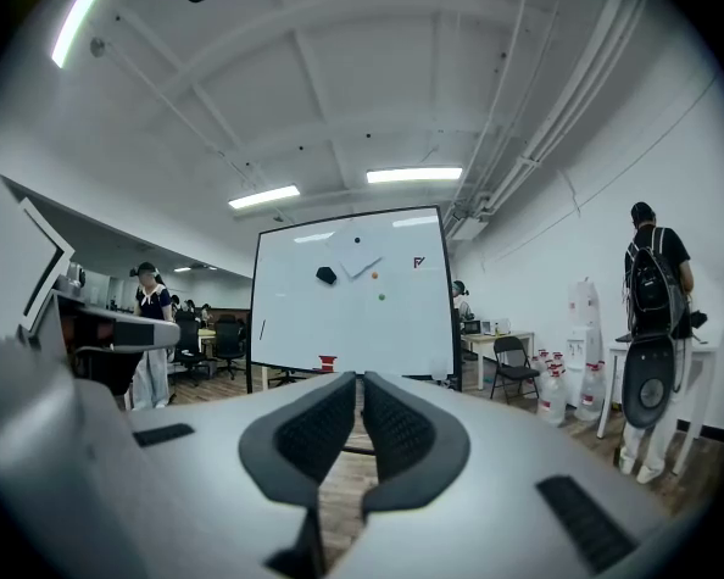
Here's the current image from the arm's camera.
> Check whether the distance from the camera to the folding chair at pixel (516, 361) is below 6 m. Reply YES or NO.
YES
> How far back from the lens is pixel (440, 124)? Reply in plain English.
The range from the camera to pixel (440, 124) is 2.03 m.
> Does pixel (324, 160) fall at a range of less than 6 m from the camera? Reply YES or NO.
YES
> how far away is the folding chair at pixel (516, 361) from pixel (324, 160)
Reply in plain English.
In the real scene, pixel (324, 160) and the folding chair at pixel (516, 361) are separated by 4.76 m, point to point.
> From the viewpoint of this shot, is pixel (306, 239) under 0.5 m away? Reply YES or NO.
NO
